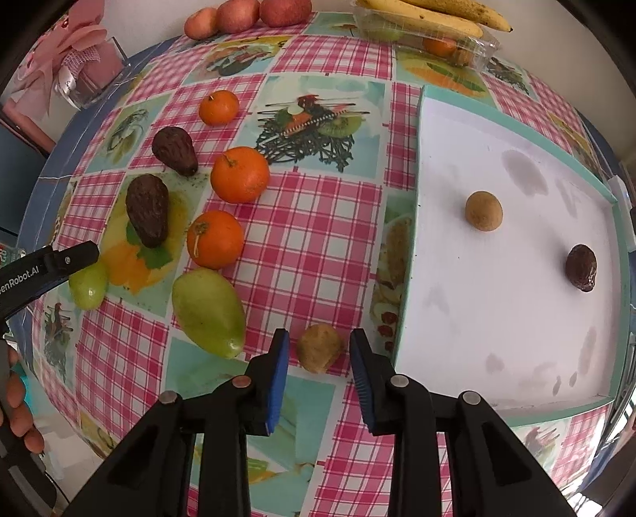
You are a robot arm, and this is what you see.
**After swapping the round brown fruit @ column 482, row 210 with the long green pear-shaped fruit @ column 209, row 312, is the long green pear-shaped fruit @ column 209, row 312 on the left or right side of the round brown fruit @ column 482, row 210, as seen by the camera?**
Right

**Would cropping away the right half of this picture keep the round brown fruit @ column 482, row 210 in view?**
No

**Suppose the small brown fruit @ column 320, row 348 was accidentally set down in the long green pear-shaped fruit @ column 209, row 312's spot. To return it, should it go right or left in this view?**
Right

**To centre the white tray @ column 503, row 298 by trimming the frame, which side should I trim, left or right?**
Left

**Suppose a camera move to centre the white tray @ column 503, row 298 is too large. Which side of centre will the white tray @ column 503, row 298 end up on, right or left?**
Left

